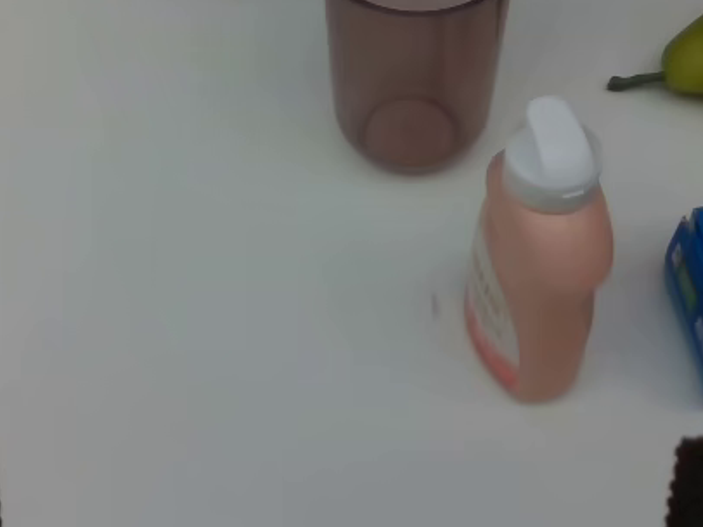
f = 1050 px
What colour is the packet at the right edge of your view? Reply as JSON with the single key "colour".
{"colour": "blue"}
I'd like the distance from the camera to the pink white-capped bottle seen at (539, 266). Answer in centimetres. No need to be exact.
~26 cm.
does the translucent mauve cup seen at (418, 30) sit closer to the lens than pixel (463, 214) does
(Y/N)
Y.
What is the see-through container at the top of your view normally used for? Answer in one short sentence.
It is normally used for holding drinks.
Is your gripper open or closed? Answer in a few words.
It looks open.
